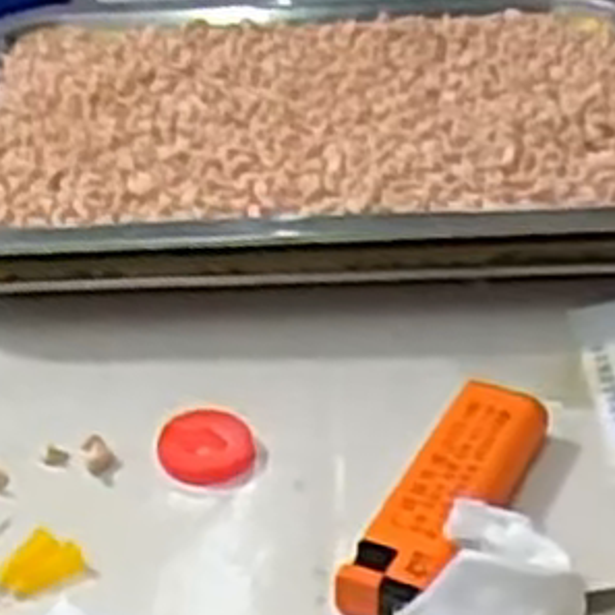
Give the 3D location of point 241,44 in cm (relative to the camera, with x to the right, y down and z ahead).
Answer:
(-2.5, -9.8, 52.5)

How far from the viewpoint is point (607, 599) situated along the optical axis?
1.061ft

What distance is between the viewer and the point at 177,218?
0.421m

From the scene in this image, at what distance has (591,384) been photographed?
15.54 inches

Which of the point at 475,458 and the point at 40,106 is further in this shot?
the point at 40,106

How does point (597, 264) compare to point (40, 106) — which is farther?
point (40, 106)

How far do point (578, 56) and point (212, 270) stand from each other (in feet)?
0.568

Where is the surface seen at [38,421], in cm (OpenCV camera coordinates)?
(-7.3, 3.1, 38.8)

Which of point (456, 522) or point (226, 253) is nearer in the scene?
point (456, 522)

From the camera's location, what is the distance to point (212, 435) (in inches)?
14.65

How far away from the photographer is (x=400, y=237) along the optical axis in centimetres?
40.9

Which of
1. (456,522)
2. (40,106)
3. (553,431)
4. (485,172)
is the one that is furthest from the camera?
(40,106)

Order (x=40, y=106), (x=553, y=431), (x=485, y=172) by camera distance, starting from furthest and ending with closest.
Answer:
(x=40, y=106)
(x=485, y=172)
(x=553, y=431)

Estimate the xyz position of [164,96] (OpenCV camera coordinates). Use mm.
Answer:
(-50, -75, 499)

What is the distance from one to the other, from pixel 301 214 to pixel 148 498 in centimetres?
10.1

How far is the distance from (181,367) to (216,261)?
0.032 metres

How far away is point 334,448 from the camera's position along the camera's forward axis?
37.9 centimetres

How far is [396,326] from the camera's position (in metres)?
0.419

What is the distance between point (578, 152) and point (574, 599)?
0.619ft

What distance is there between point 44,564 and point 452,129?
200 mm

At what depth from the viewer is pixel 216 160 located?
45.6 centimetres

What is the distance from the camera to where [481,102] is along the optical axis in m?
0.476

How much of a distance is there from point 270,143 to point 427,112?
0.053 metres
